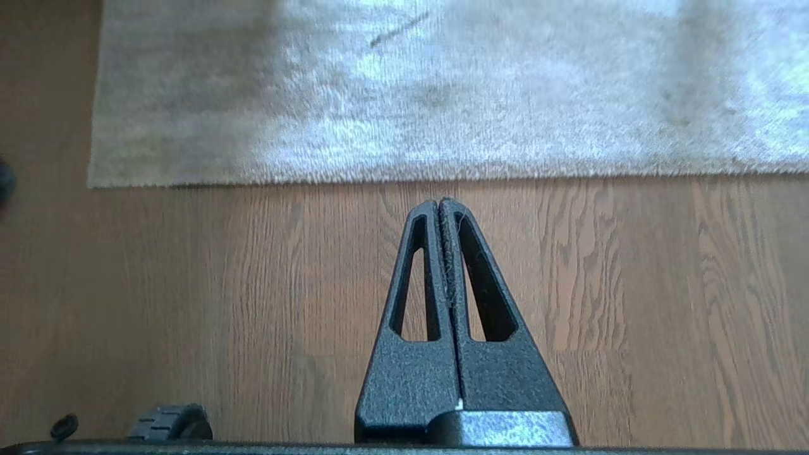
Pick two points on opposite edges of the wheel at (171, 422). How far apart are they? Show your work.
True span ≈ 9.8 cm
Endpoints: (137, 423), (209, 421)
Span in the image = √((209 − 137)² + (423 − 421)²) = 72 px
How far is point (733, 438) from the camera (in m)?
0.582
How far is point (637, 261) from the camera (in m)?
0.621
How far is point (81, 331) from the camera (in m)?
0.625
